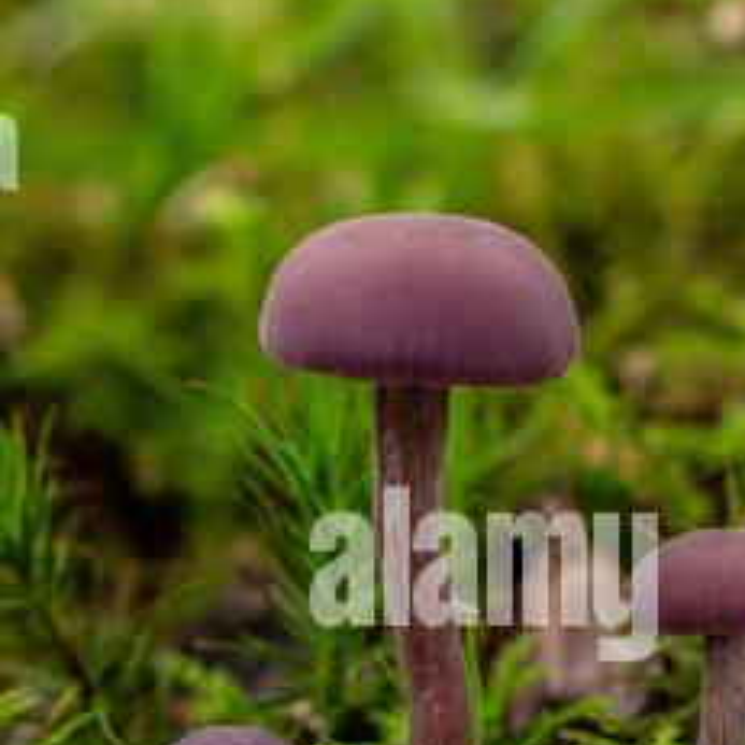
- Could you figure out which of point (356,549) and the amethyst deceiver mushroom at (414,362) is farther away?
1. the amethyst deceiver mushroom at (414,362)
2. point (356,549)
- 2.
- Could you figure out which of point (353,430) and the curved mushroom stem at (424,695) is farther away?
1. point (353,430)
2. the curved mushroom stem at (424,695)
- 1.
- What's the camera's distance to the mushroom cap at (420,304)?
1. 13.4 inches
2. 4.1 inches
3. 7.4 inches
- 3.
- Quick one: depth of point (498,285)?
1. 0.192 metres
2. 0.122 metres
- 1.
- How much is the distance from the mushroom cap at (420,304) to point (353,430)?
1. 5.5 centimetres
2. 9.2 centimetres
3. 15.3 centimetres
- 1.
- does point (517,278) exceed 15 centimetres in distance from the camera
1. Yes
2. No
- 1.
